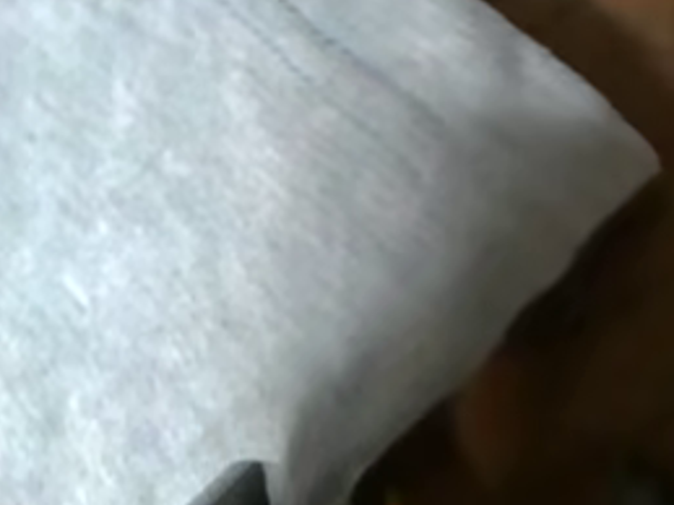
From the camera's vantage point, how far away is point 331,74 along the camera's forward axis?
10.9cm

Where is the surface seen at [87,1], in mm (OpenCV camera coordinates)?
(-41, -42, 144)

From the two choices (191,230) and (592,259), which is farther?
(191,230)

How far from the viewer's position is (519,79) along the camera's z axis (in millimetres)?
93

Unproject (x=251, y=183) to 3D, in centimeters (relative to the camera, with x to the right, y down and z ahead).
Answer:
(-1.2, -1.0, 12.0)

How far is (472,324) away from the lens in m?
0.10

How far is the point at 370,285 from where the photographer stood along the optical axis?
0.10 metres

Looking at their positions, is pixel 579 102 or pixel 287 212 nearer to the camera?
pixel 579 102

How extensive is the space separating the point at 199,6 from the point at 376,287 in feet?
0.18

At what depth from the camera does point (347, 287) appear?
10.6 centimetres

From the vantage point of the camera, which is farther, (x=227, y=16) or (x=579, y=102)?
(x=227, y=16)

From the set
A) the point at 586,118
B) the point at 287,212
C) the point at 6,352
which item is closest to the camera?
the point at 586,118

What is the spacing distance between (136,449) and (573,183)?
7.7 centimetres

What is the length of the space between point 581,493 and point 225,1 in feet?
0.27

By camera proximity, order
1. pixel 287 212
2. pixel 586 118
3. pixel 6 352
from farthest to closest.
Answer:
pixel 6 352
pixel 287 212
pixel 586 118

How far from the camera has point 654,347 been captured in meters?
0.10

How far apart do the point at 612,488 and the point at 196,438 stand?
0.06 meters

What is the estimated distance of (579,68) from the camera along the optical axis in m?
0.11

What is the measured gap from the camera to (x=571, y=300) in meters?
0.10

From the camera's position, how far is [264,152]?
0.12m

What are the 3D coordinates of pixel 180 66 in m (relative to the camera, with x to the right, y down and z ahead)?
(-0.023, -0.028, 0.130)
